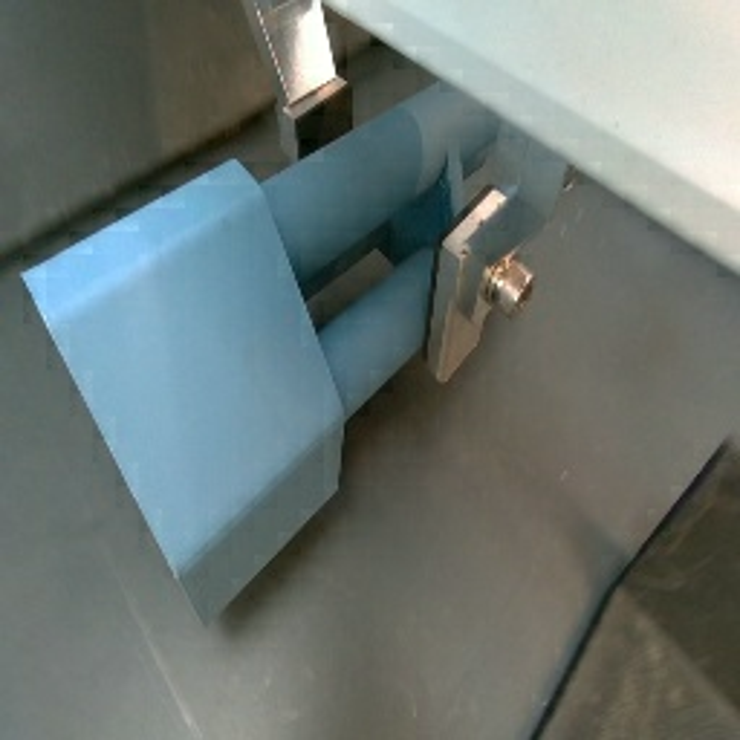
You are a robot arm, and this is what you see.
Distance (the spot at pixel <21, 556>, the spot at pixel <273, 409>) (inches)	3.5
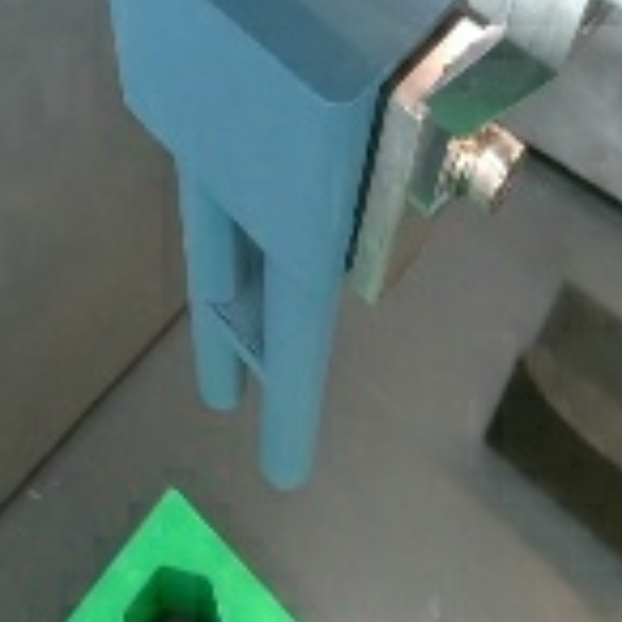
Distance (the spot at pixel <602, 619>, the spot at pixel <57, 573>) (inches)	13.0
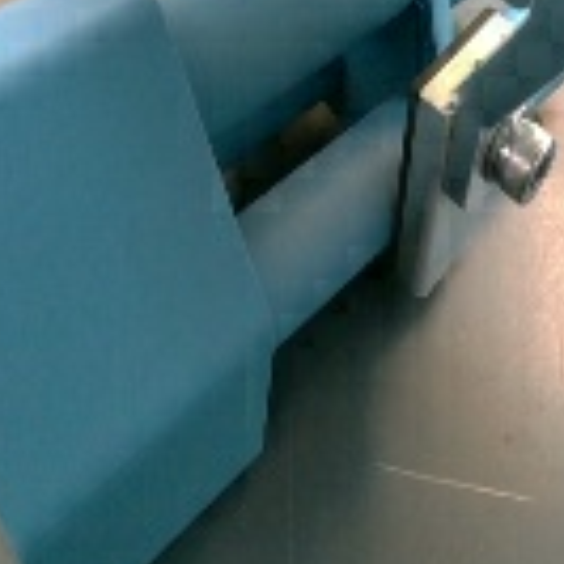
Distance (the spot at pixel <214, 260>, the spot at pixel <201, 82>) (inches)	1.0
